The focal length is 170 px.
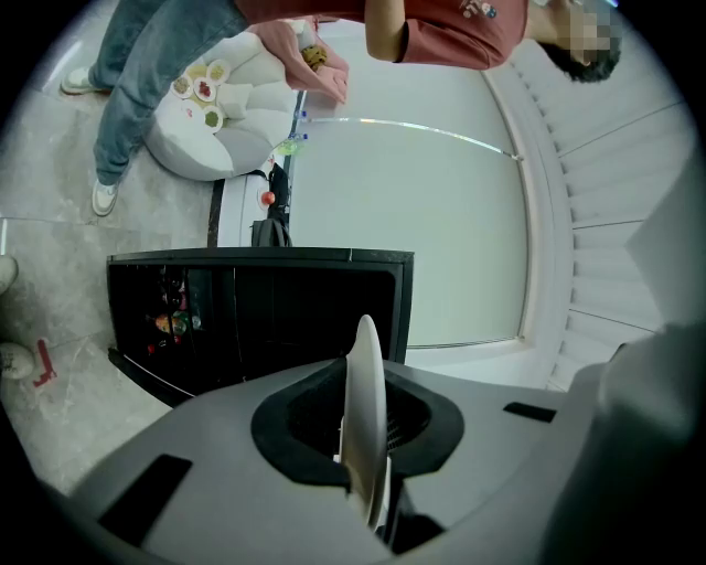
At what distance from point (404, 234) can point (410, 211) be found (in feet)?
0.552

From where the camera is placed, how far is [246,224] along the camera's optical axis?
2.688ft

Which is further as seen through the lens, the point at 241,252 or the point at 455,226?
the point at 455,226

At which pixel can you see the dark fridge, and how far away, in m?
(259, 313), 0.544 m

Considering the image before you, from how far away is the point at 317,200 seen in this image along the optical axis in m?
1.024

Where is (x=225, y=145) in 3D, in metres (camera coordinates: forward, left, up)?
(0.527, 0.588, 0.628)

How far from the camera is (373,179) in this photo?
1.008 m

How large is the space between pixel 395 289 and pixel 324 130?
134.3 centimetres

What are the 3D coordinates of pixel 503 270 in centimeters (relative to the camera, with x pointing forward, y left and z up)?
(107.4, -122.5, 7.6)

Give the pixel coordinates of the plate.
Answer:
[363,408]

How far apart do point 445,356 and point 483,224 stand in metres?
1.027

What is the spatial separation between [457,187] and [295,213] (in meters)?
1.185

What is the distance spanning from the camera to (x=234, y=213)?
0.815 m

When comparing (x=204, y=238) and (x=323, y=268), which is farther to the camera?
(x=204, y=238)

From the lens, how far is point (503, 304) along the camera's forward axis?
1.096 m

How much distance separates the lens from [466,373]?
928 mm

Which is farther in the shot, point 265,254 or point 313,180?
point 313,180

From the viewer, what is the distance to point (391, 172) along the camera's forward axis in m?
1.004

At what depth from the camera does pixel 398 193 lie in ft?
3.342
